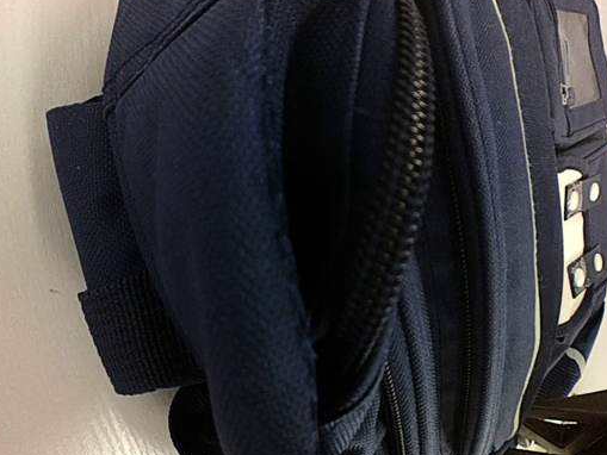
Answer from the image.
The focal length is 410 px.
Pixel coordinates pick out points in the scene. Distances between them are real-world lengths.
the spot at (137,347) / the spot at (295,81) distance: 7.2 centimeters
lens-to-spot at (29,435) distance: 8.4 centimeters
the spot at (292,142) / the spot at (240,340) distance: 3.6 centimeters
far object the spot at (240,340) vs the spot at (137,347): the spot at (137,347)
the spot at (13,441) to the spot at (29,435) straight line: 0.5 centimeters
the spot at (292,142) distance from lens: 7.3 centimeters
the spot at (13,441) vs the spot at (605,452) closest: the spot at (13,441)
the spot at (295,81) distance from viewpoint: 7.2 centimeters
